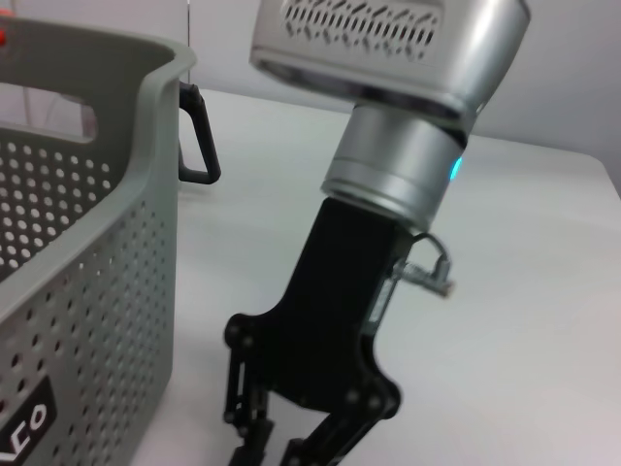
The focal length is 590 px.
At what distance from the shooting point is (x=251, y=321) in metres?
0.262

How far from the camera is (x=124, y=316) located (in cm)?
25.4

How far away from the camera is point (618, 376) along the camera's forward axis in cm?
40.7

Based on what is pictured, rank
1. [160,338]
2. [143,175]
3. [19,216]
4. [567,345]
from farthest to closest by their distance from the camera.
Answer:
1. [567,345]
2. [19,216]
3. [160,338]
4. [143,175]

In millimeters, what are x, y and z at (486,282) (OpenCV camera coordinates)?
(152, 37, 496)

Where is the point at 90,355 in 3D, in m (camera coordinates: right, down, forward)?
(-0.081, 0.045, 0.227)

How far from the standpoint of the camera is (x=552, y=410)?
372mm

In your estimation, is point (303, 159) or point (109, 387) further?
point (303, 159)

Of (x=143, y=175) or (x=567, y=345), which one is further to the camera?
(x=567, y=345)

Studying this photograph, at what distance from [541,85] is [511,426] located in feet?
1.872

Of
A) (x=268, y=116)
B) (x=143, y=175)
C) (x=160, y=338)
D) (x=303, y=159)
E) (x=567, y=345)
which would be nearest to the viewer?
(x=143, y=175)

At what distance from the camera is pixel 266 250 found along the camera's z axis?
0.501 metres

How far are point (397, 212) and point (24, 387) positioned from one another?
14.5cm

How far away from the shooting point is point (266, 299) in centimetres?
44.1

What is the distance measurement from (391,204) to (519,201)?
456mm

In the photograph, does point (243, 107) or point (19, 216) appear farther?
point (243, 107)

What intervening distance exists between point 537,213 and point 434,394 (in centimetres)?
32.4

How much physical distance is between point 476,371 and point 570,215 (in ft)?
1.000

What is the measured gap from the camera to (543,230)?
589 mm

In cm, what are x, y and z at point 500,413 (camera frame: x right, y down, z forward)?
(12.0, 10.8, 36.6)

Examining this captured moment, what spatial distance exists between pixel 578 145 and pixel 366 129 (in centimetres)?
68.1

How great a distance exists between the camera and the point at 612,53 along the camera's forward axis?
75.6cm

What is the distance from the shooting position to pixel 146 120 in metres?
0.231
